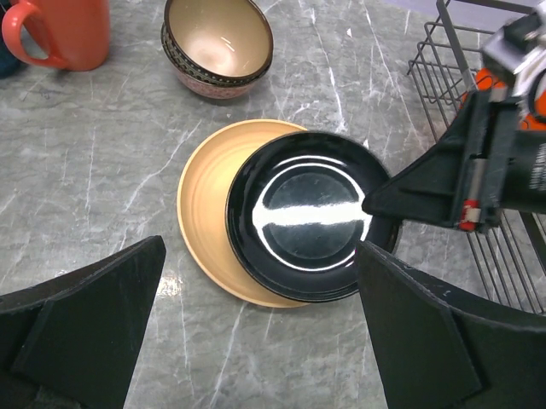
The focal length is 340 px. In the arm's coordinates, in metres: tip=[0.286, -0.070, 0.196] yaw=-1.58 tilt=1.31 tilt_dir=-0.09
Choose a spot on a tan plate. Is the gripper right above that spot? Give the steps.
Tan plate: pixel (211, 169)
Going straight down, the gripper lands at: (208, 301)
Offset right in the image ≈ -0.012 m
Offset up in the image ≈ 0.128 m
Image right, in the arm's axes = (cos(yaw), sin(yaw)) = (cos(-1.58), sin(-1.58)) = (-0.009, -1.000)
Image up, in the arm's axes = (-sin(yaw), cos(yaw)) = (1.000, -0.009)
Move = offset right × image right + offset up × image up = -0.012 × (-0.009, -1.000) + 0.128 × (1.000, -0.009) = (0.128, 0.011) m
Goal = tip + move = (0.286, -0.070) + (0.128, 0.011) = (0.414, -0.059) m
Length of the move = √(0.128² + 0.011²) = 0.128 m
Lined up (within 0.02 m)? 0.128 ≥ 0.02, so no
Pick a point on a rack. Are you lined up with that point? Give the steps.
Rack: pixel (508, 253)
Going straight down, the gripper lands at: (208, 301)
Offset right in the image ≈ 0.382 m
Offset up in the image ≈ 0.081 m
Image right, in the arm's axes = (cos(yaw), sin(yaw)) = (cos(-1.58), sin(-1.58)) = (-0.009, -1.000)
Image up, in the arm's axes = (-sin(yaw), cos(yaw)) = (1.000, -0.009)
Move = offset right × image right + offset up × image up = 0.382 × (-0.009, -1.000) + 0.081 × (1.000, -0.009) = (0.078, -0.383) m
Goal = tip + move = (0.286, -0.070) + (0.078, -0.383) = (0.364, -0.453) m
Length of the move = √(0.078² + (-0.383)²) = 0.391 m
Lined up (within 0.02 m)? 0.391 ≥ 0.02, so no
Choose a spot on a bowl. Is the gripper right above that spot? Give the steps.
Bowl: pixel (223, 38)
Going straight down, the gripper lands at: (208, 301)
Offset right in the image ≈ -0.017 m (as if seen from straight overhead; perspective puts the point's pixel right of the landing spot)
Offset up in the image ≈ 0.284 m
Image right, in the arm's axes = (cos(yaw), sin(yaw)) = (cos(-1.58), sin(-1.58)) = (-0.009, -1.000)
Image up, in the arm's axes = (-sin(yaw), cos(yaw)) = (1.000, -0.009)
Move = offset right × image right + offset up × image up = -0.017 × (-0.009, -1.000) + 0.284 × (1.000, -0.009) = (0.284, 0.014) m
Goal = tip + move = (0.286, -0.070) + (0.284, 0.014) = (0.570, -0.056) m
Length of the move = √(0.284² + 0.014²) = 0.284 m
Lined up (within 0.02 m)? 0.284 ≥ 0.02, so no
